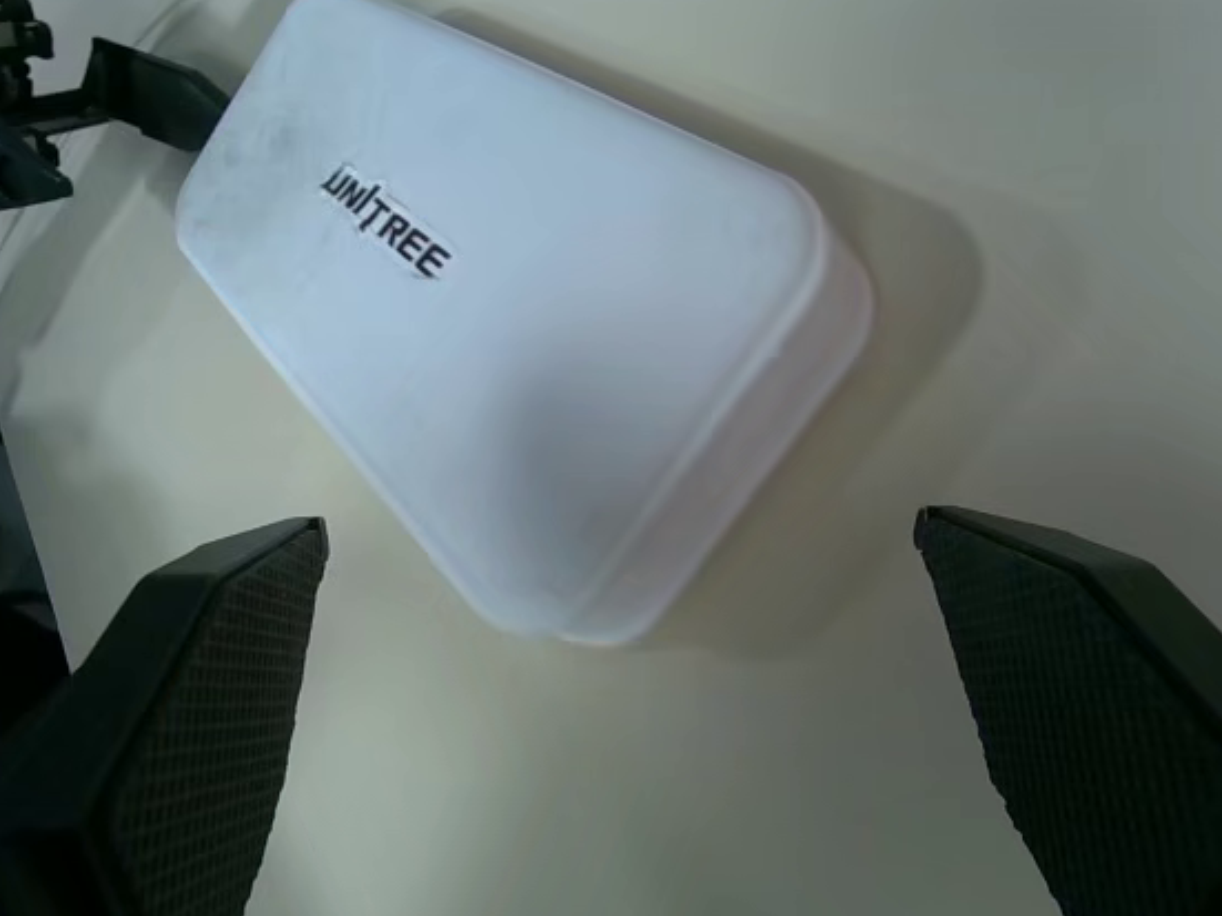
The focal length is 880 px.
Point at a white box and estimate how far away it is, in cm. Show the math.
Location: (562, 318)
Opposite edges: (359, 467), (628, 109)
Span in pixels = sqrt((628 - 359)^2 + (467 - 109)^2) = 448 px
Actual span: about 8.0 cm
Depth = focal length * actual span / span in pixels = 880 * 8.0 / 448 = 15.7 cm
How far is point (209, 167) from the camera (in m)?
0.229
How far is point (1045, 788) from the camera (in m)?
0.076
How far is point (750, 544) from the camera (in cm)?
14.9
